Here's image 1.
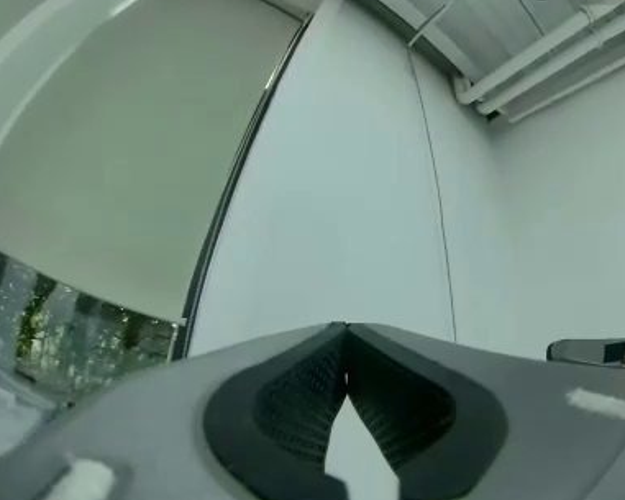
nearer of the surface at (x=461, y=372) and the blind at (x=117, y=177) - the surface at (x=461, y=372)
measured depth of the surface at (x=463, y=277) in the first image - 86.8 cm
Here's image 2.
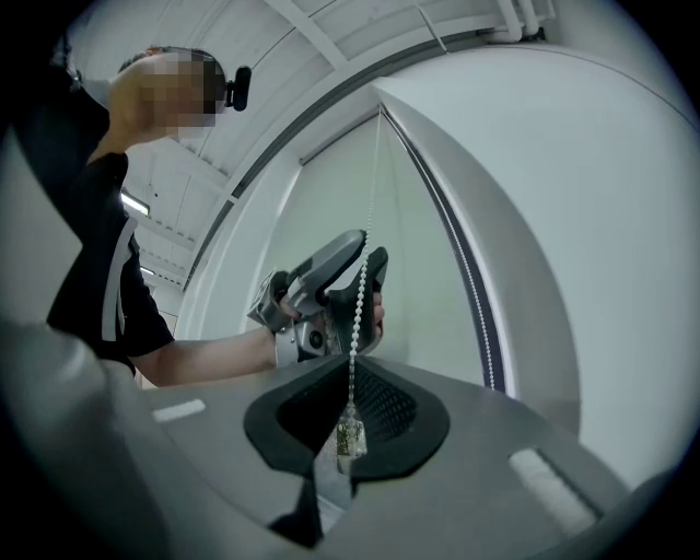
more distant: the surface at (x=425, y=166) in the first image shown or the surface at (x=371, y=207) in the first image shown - the surface at (x=425, y=166) in the first image shown
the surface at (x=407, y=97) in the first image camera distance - 94.2 cm
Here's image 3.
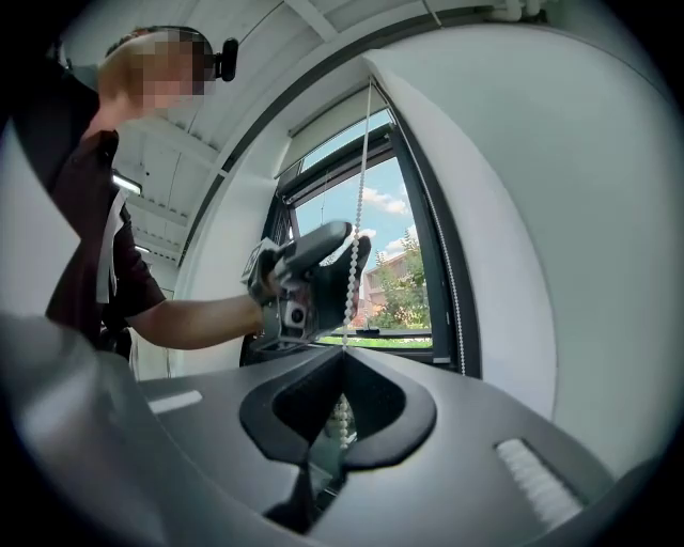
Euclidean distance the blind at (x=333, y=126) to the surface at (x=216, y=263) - 84.0 cm
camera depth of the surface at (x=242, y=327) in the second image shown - 54.5 cm
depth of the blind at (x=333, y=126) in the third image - 65.4 cm
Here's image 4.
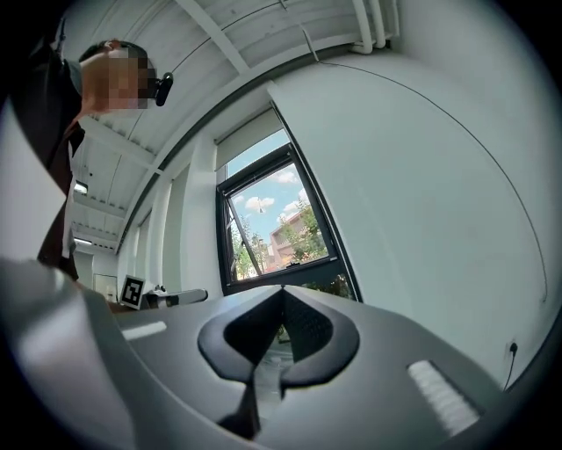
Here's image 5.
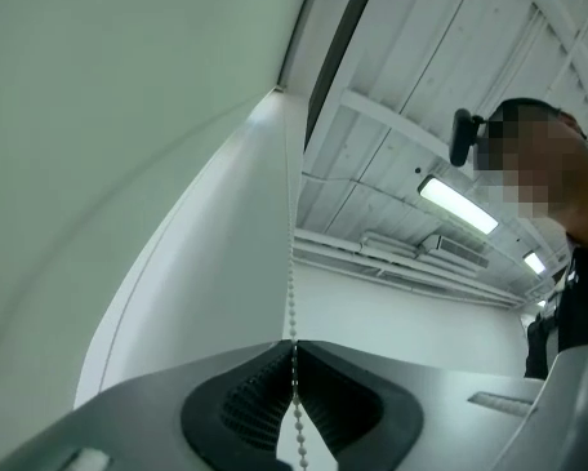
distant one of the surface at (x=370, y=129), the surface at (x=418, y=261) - the surface at (x=418, y=261)
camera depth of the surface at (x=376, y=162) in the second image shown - 56.5 cm
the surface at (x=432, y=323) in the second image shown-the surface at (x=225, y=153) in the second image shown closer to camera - the surface at (x=432, y=323) in the second image shown
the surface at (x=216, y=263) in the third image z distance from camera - 52.3 cm
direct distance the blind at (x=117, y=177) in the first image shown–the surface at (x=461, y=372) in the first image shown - 78.8 cm
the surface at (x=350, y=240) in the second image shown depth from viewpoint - 15.9 cm
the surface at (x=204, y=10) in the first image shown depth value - 71.6 cm
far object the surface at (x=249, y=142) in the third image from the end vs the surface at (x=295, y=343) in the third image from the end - the surface at (x=249, y=142) in the third image from the end
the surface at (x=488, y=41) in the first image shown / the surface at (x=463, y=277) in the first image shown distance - 150.8 cm
